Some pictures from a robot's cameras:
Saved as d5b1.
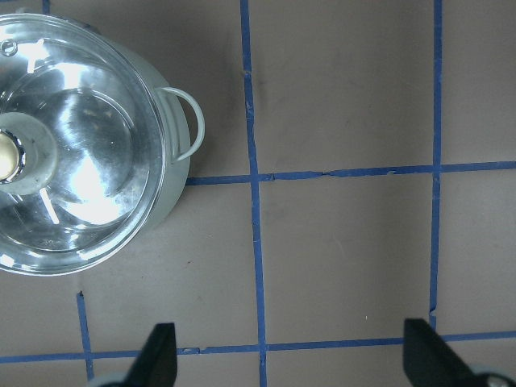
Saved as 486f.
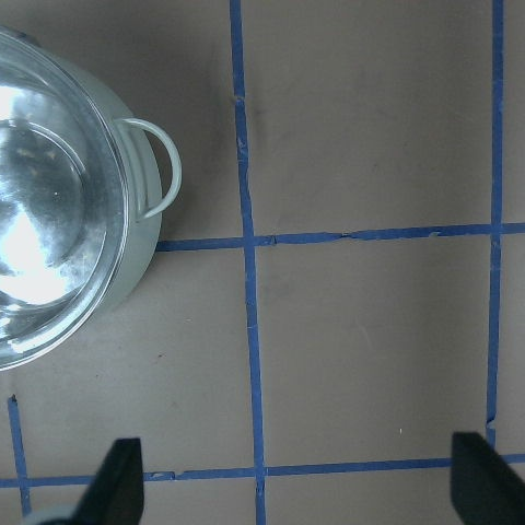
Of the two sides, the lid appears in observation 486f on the left.
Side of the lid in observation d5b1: left.
